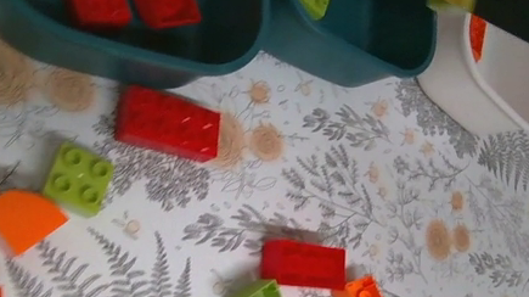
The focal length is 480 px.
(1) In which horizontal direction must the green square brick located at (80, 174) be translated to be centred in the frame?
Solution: right
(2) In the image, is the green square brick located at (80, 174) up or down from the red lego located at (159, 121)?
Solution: down
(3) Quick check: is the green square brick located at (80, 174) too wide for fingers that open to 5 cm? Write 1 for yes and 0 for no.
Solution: 0
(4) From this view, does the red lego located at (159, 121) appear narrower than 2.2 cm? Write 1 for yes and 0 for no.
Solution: 0
